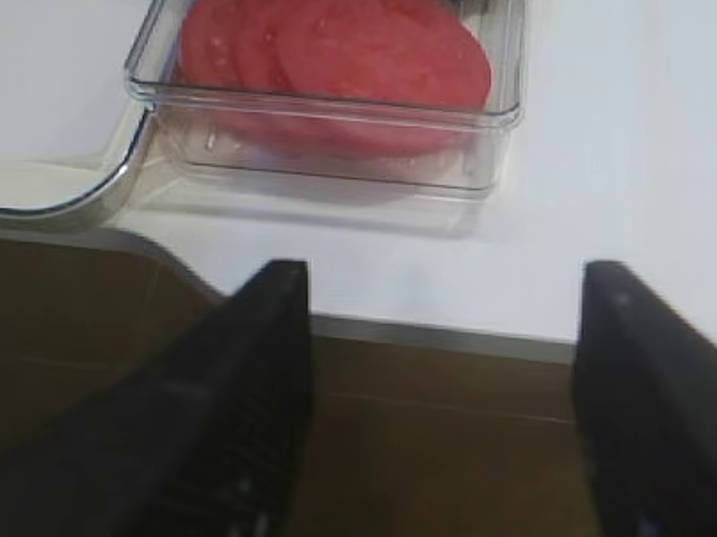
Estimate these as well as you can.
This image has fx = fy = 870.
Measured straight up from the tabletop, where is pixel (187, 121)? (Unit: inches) roughly 0.9 in
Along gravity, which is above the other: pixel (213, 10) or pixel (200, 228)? pixel (213, 10)
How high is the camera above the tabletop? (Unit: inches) roughly 10.2 in
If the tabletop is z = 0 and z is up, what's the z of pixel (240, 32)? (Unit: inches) roughly 1.2 in
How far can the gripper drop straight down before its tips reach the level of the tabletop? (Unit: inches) roughly 5.7 in
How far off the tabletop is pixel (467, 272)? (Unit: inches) roughly 0.0 in
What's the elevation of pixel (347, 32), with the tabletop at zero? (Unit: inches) roughly 1.2 in
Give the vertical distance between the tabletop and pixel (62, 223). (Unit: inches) roughly 0.6 in
